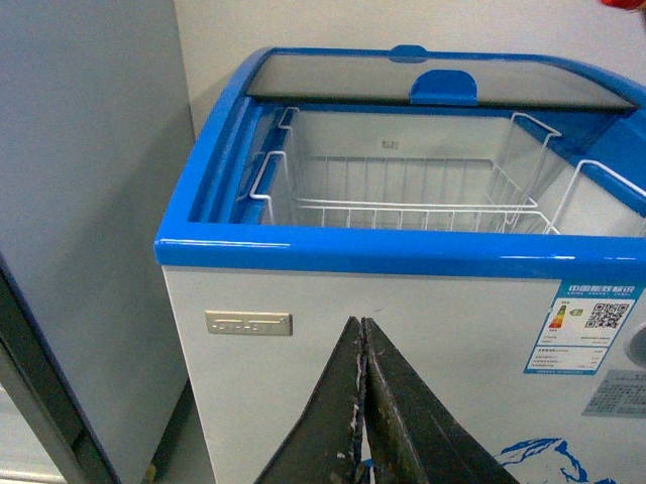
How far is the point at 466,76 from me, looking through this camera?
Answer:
46.9 centimeters.
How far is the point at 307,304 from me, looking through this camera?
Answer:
31.4 centimeters.
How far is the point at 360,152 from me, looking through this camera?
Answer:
78.8 centimeters.
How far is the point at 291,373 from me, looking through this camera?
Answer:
35.7 centimeters.
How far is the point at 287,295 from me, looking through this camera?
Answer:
31.1 centimeters.
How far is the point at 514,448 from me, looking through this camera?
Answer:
41.4 centimeters.
